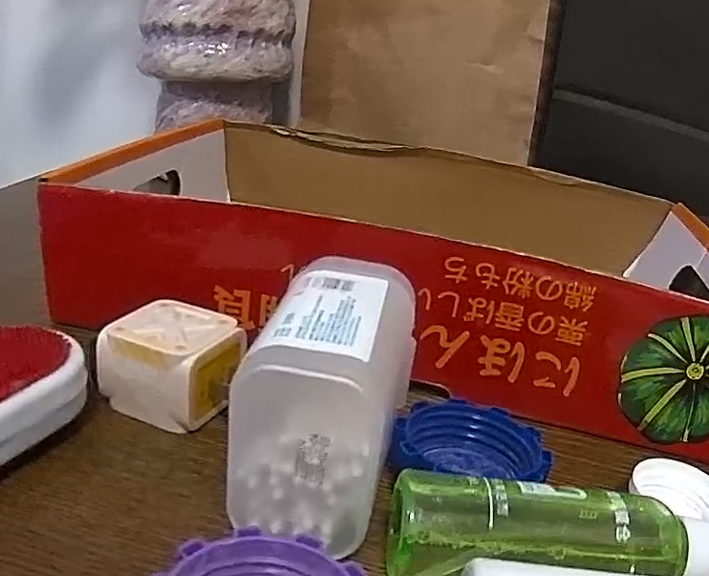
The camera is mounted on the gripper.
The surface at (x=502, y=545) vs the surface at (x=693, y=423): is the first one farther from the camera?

no

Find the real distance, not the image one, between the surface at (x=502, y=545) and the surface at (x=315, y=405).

61 mm

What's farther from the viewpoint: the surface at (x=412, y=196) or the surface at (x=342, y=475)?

the surface at (x=412, y=196)

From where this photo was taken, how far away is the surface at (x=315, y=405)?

176 mm

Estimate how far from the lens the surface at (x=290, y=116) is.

669 mm

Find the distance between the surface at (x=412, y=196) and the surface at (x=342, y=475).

336 mm

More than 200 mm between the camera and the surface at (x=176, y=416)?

yes

